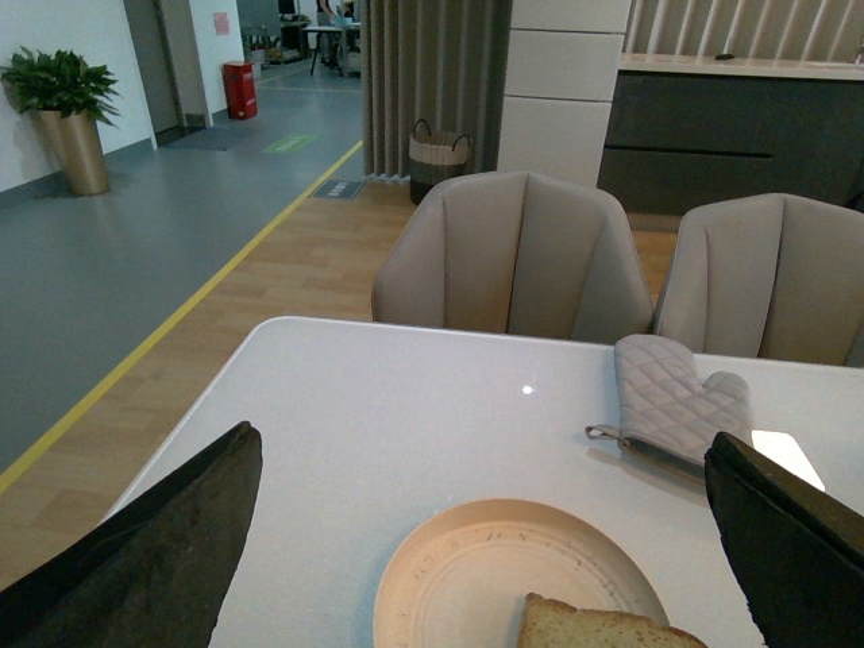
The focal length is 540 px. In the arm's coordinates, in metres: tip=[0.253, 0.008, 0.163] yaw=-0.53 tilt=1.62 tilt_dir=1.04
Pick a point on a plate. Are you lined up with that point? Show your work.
Plate: pixel (473, 574)
Spot straight below the gripper: below the image
Error right in the image ≈ 0.038 m
Error up in the image ≈ 0.234 m
Image right, in the arm's axes = (cos(yaw), sin(yaw)) = (cos(-0.53), sin(-0.53)) = (0.863, -0.506)
Image up, in the arm's axes = (-sin(yaw), cos(yaw)) = (0.506, 0.863)
Move = error right × image right + error up × image up = 0.038 × (0.863, -0.506) + 0.234 × (0.506, 0.863) = (0.151, 0.183) m
Goal = tip + move = (0.253, 0.008) + (0.151, 0.183) = (0.404, 0.191) m
Length of the move = √(0.151² + 0.183²) = 0.237 m
Lined up (within 0.02 m)? 0.237 ≥ 0.02, so no
